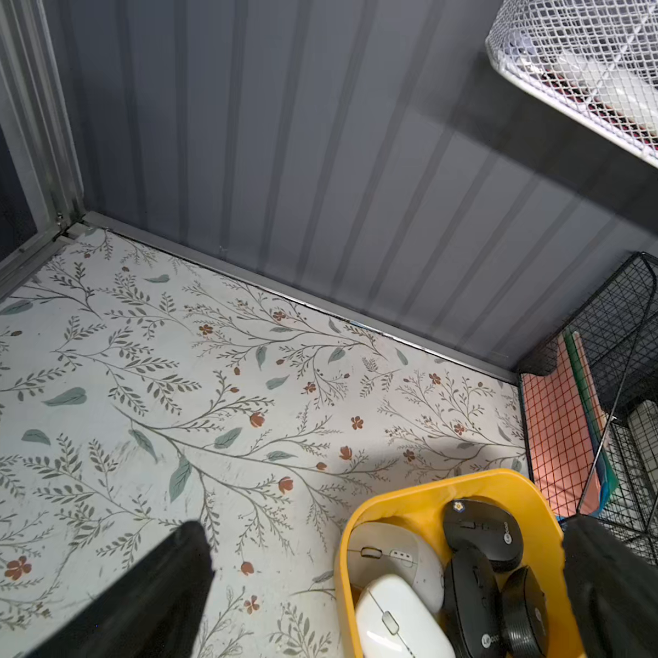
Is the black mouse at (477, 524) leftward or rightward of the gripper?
right
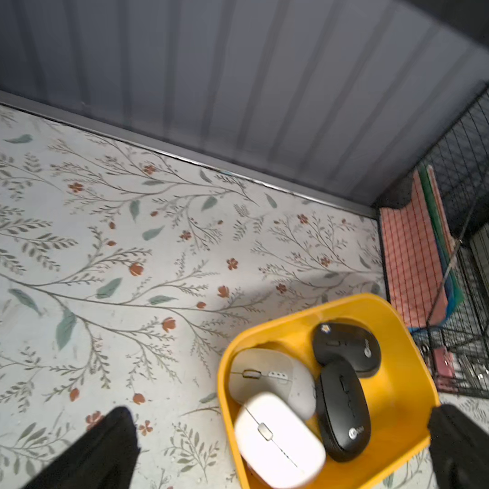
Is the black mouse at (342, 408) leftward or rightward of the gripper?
right
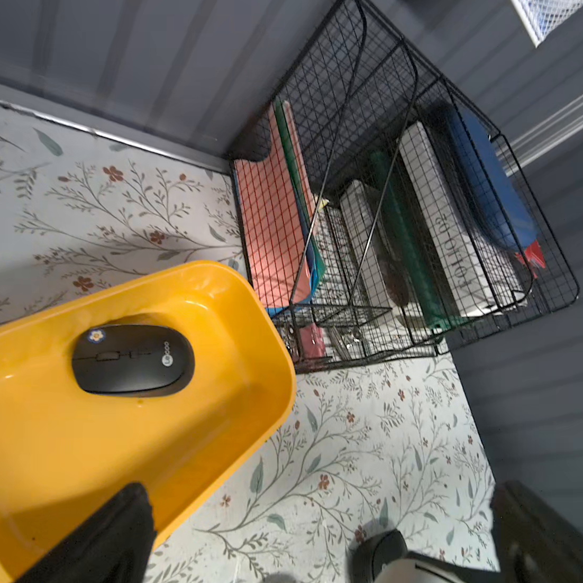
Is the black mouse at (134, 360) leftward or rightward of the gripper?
left
